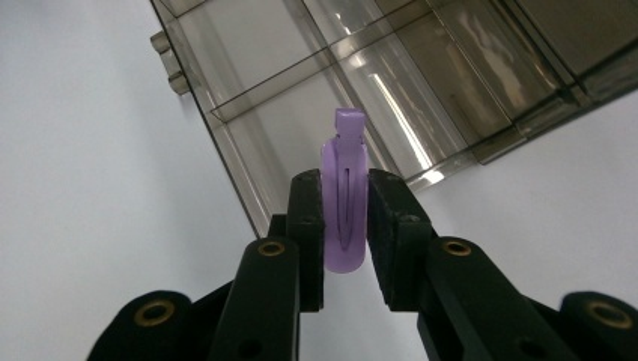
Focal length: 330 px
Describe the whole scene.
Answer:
A black two-fingered gripper is holding a small purple clip-like object upright between its fingers. Behind it, a smoky see-through box with compartments sits on a plain, pale surface.
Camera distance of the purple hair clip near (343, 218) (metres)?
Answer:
0.093
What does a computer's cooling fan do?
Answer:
It moves air through the computer to carry heat away from its parts.
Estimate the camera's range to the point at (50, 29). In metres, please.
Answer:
0.190
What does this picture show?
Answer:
It shows a black gripper holding a small purple clip-like object in front of a see-through box with dividers on a pale surface.
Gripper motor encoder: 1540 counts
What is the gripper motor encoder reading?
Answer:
1540 counts
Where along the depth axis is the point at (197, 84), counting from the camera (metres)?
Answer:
0.161
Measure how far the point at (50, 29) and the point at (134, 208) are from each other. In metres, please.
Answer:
0.122
